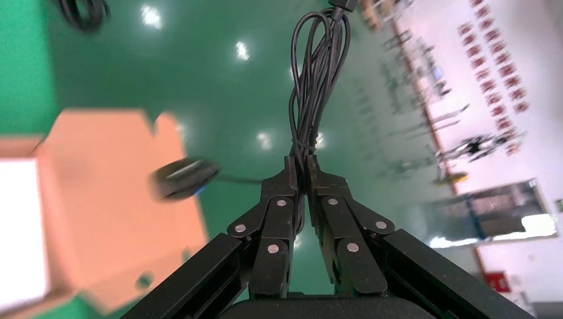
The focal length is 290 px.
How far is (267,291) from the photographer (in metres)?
0.074

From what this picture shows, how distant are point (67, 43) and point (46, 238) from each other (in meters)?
0.342

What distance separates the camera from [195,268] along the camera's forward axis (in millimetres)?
82

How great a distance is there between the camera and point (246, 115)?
2.523 feet

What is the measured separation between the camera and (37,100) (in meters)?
0.465

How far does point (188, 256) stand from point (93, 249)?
0.509ft

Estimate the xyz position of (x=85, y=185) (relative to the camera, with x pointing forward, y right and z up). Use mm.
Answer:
(435, -300, -35)

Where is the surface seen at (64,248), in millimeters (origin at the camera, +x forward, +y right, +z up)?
(424, -324, -127)

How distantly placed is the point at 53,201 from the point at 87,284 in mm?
135

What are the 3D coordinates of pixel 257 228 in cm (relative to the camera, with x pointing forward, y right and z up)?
(10.2, -0.9, -2.3)

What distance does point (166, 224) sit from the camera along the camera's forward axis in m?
0.512

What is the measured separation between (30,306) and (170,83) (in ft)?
1.506

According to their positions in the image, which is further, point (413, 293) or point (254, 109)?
point (254, 109)

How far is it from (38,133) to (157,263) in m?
0.280

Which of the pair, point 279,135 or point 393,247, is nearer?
point 393,247

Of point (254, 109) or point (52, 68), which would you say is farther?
point (254, 109)

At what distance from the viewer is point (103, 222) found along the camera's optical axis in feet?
1.442

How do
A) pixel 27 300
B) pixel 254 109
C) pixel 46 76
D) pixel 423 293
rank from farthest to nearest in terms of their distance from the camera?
1. pixel 254 109
2. pixel 46 76
3. pixel 27 300
4. pixel 423 293

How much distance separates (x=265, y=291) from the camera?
0.242 feet

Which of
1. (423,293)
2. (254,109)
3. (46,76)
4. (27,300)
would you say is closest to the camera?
(423,293)

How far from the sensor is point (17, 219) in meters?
0.408

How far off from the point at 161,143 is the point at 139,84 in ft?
0.478

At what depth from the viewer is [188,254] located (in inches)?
20.80
